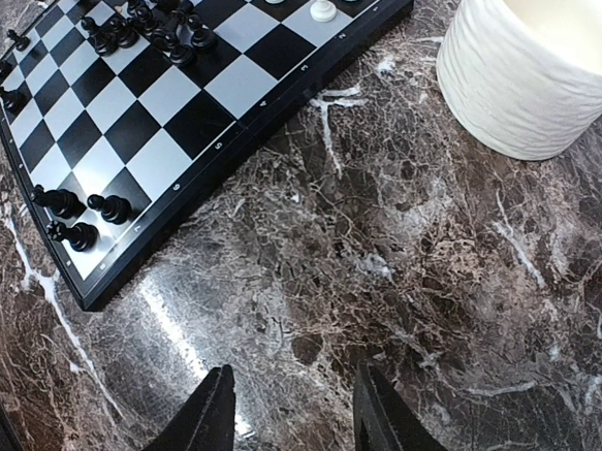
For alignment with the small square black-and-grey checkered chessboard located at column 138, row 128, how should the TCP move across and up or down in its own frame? left: 9.4 cm, up: 4.4 cm
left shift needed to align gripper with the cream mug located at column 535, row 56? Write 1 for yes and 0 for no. 0
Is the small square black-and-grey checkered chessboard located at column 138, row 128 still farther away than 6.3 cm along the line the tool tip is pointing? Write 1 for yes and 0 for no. 1
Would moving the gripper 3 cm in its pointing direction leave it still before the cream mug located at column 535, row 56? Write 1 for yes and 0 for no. 1
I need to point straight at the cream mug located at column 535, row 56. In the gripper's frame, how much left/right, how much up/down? right: 9.4 cm, up: 9.3 cm
